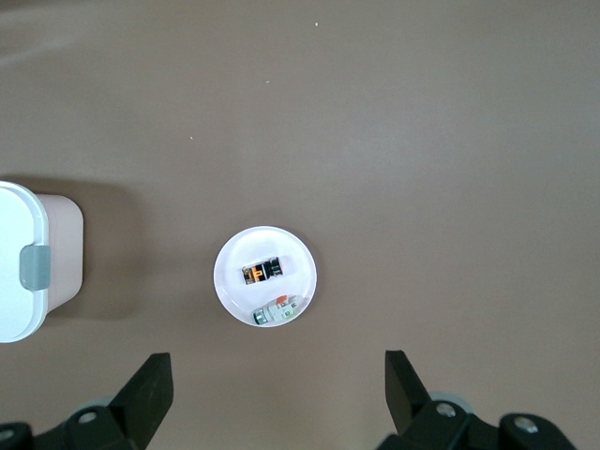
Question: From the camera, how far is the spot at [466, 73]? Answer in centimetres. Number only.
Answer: 62.1

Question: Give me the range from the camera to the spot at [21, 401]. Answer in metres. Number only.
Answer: 0.701

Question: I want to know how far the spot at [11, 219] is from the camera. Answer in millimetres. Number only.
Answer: 510

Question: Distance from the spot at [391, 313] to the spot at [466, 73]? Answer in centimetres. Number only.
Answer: 44.2

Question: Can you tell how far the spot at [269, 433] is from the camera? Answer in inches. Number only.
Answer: 27.3

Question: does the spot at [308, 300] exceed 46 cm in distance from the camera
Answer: yes

